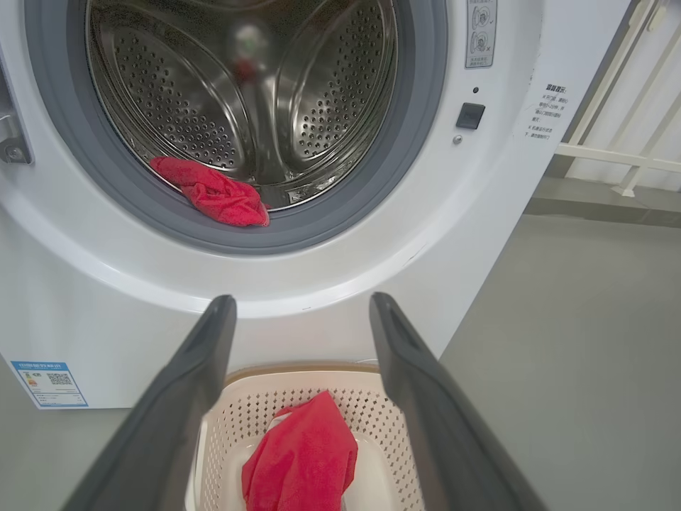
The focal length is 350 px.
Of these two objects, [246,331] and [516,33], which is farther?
[246,331]

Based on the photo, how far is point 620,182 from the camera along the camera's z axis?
1677 mm

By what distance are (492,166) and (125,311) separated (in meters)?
0.426

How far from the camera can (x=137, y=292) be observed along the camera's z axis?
0.363 m

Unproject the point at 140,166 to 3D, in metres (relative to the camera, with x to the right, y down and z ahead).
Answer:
(-0.221, -0.099, 0.362)

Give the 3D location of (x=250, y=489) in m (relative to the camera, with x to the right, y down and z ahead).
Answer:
(-0.113, 0.297, 0.411)

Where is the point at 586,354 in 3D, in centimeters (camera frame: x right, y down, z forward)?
(55.9, 22.7, 82.5)

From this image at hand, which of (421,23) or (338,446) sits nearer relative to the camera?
(421,23)

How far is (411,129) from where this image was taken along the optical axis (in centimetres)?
34.2

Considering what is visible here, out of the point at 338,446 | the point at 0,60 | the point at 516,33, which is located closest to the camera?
the point at 0,60

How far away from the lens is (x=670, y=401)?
0.750 m

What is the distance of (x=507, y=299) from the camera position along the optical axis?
0.948 metres

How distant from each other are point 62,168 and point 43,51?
9.6 centimetres

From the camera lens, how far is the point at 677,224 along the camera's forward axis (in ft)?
5.300

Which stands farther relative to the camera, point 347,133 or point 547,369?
point 547,369

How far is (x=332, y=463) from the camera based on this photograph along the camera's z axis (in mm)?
408

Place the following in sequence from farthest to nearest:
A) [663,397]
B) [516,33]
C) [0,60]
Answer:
1. [663,397]
2. [516,33]
3. [0,60]

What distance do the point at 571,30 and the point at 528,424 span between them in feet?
2.007

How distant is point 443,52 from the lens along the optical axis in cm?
30.9

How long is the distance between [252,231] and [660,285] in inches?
53.51

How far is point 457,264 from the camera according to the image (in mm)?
430

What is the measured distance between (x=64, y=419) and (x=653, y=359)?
1.223 m

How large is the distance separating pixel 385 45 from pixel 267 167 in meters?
0.183
